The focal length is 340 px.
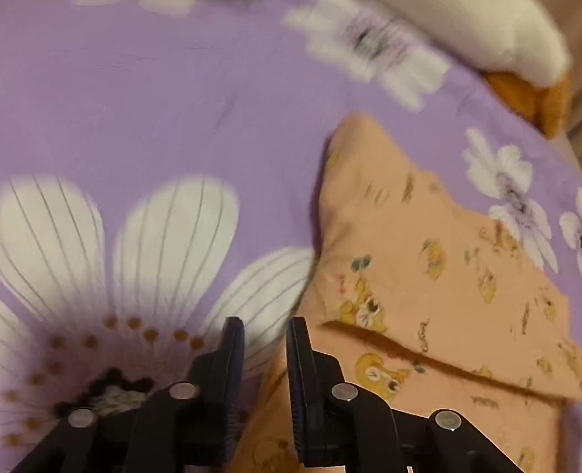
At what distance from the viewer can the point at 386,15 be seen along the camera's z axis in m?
0.422

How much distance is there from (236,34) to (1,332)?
0.328 meters

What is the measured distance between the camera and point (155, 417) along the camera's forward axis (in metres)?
0.062

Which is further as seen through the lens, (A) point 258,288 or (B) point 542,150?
(B) point 542,150

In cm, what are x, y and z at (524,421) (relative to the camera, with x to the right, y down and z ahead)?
(19.6, 15.1, 19.9)

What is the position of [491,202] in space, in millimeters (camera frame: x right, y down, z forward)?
(245, -41, 359)

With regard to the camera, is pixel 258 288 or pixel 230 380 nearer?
pixel 230 380

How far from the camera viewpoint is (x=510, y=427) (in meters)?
0.189

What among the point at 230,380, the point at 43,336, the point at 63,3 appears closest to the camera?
the point at 230,380

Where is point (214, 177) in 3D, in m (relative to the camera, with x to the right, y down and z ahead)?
(-0.044, -0.035, 0.193)

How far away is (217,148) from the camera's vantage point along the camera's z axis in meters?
0.206

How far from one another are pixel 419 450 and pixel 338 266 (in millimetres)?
127

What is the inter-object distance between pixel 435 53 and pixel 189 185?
1.495 ft

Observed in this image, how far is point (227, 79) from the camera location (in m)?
0.250

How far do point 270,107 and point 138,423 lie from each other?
0.241m

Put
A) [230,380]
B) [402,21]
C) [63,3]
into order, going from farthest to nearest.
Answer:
[402,21]
[63,3]
[230,380]

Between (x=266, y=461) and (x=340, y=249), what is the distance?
12.2 cm

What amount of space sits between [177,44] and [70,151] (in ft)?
0.517

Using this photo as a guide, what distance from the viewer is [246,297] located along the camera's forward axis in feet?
0.535

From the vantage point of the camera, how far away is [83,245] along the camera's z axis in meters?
0.137

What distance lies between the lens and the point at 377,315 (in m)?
0.176

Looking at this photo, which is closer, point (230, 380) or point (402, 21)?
point (230, 380)

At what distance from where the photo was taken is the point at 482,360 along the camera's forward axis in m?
0.208
